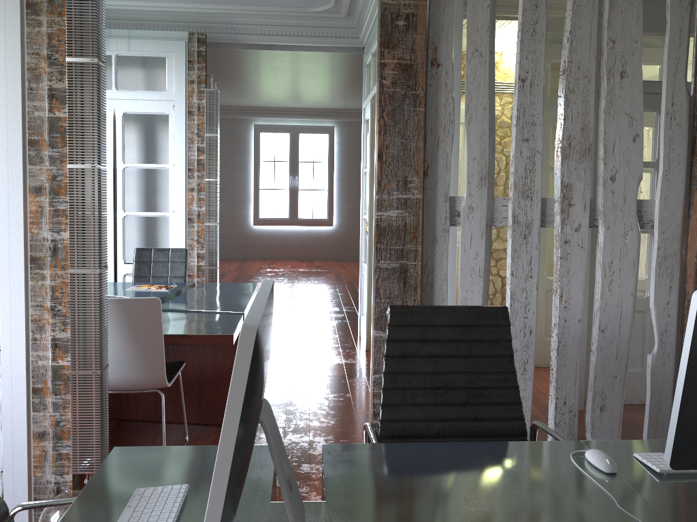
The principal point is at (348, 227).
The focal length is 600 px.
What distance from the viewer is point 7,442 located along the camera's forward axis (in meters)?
2.35

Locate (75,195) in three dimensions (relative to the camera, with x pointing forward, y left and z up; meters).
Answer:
(2.28, 1.03, 0.12)

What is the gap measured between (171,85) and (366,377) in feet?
9.97

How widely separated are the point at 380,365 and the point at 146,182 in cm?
408

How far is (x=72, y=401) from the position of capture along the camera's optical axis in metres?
2.32

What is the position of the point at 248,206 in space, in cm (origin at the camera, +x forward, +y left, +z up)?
(1196, 198, 41)

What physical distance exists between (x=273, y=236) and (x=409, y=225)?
32.4 ft

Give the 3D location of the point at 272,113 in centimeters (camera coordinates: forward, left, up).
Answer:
(1180, 149, 223)

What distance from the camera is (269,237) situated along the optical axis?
39.4ft

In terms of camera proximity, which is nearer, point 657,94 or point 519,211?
point 519,211

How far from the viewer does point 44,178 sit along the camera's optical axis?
7.51 feet

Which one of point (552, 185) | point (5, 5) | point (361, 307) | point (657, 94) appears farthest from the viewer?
point (552, 185)

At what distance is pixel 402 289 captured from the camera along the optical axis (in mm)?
2320

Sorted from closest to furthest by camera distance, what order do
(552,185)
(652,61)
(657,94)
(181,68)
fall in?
(657,94)
(652,61)
(181,68)
(552,185)

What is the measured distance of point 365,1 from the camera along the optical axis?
4.80 metres

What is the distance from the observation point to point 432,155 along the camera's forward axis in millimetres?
2338

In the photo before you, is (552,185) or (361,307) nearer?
(361,307)

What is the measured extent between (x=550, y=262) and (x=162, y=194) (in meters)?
5.02

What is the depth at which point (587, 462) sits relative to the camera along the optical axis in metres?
1.53

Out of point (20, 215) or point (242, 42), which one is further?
point (242, 42)

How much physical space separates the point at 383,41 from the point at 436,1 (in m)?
0.27

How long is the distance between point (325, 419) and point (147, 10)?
3.88 m

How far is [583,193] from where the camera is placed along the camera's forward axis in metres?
2.39
